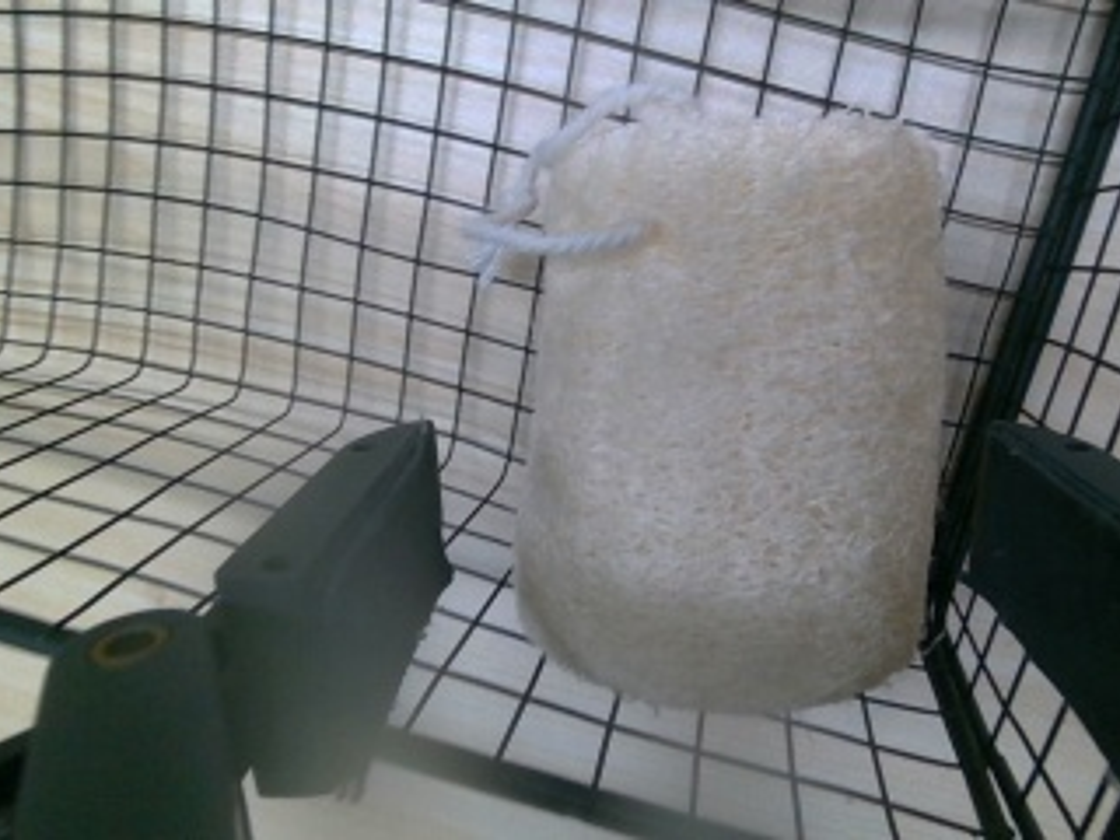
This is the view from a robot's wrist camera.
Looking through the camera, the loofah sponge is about 0.098 m away.
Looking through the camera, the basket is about 0.170 m away.
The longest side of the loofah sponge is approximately 0.076 m.
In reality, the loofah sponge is 0.054 m wide.
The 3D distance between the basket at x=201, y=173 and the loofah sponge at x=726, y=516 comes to 0.148 m.
